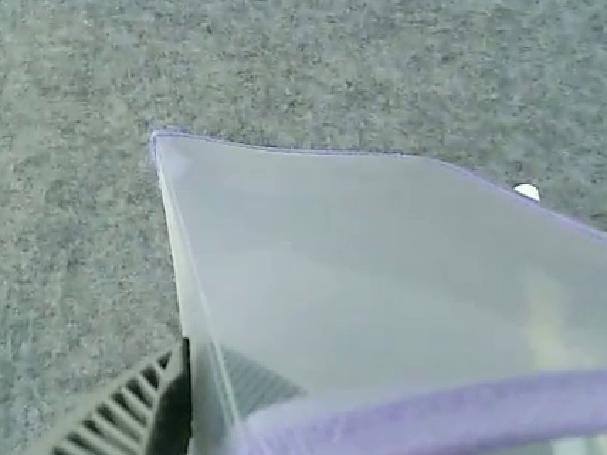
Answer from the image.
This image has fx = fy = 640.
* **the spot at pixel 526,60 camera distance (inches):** 13.0
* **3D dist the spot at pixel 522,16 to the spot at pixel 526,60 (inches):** 1.1
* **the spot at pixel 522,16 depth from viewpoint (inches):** 13.5
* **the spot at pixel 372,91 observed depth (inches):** 12.4
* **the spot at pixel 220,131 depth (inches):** 11.8
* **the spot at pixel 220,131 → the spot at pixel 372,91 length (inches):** 3.0
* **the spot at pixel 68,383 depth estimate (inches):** 9.6
